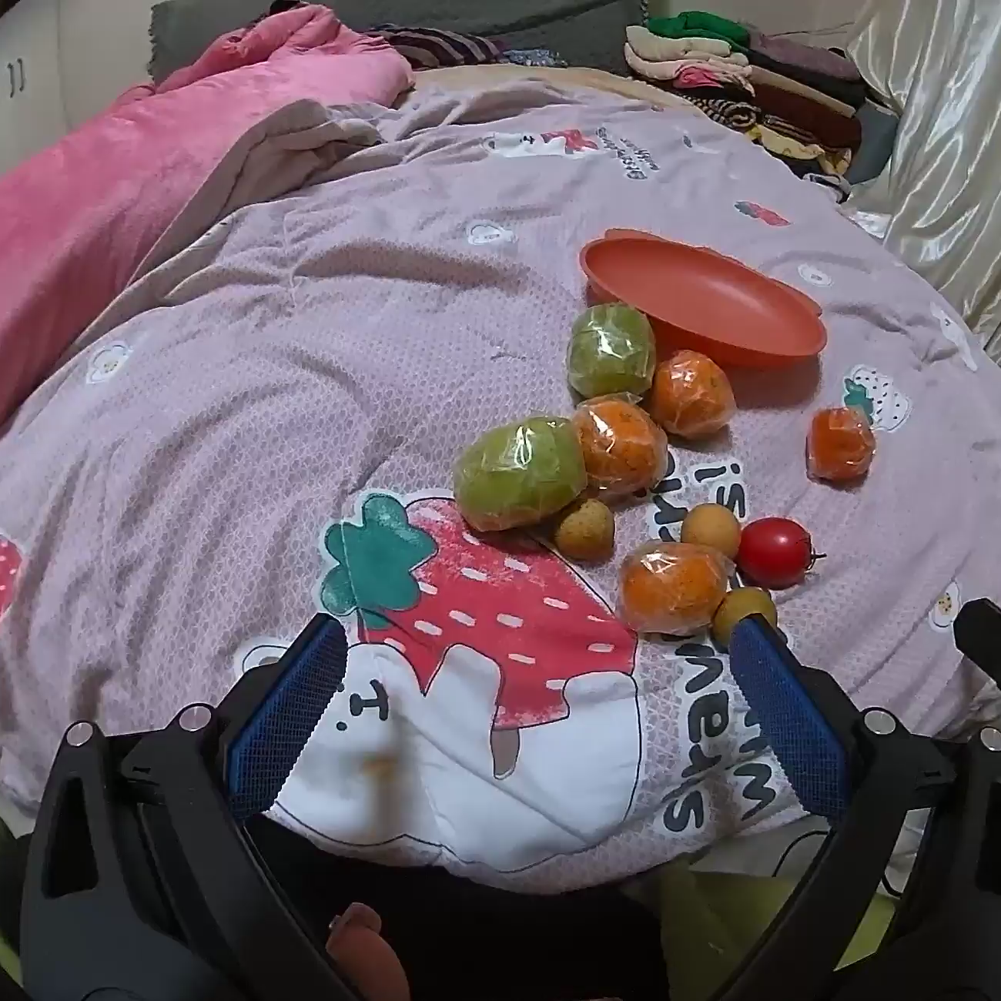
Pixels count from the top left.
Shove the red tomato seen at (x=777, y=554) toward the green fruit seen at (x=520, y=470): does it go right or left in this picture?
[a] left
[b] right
[a] left
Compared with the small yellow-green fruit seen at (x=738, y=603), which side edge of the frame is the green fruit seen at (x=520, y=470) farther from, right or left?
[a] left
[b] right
[b] right
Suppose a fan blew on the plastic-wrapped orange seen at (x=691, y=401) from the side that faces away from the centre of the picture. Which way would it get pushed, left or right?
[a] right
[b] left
[b] left
